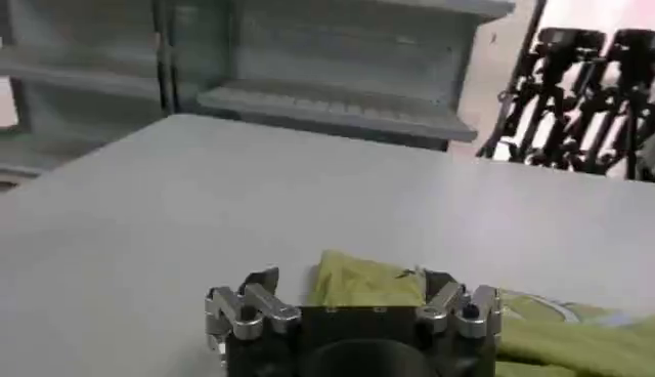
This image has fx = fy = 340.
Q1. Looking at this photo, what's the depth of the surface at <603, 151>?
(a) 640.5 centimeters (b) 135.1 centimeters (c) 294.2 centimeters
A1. (b) 135.1 centimeters

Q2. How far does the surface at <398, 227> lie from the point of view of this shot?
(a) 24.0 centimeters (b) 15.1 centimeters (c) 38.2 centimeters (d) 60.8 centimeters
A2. (c) 38.2 centimeters

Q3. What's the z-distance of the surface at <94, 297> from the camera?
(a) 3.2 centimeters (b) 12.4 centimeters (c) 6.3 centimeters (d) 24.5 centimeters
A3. (d) 24.5 centimeters

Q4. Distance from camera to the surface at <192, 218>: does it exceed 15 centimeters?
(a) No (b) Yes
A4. (b) Yes

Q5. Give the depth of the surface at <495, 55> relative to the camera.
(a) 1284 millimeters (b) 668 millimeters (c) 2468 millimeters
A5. (a) 1284 millimeters

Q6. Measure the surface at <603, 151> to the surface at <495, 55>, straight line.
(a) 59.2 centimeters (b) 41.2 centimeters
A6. (a) 59.2 centimeters

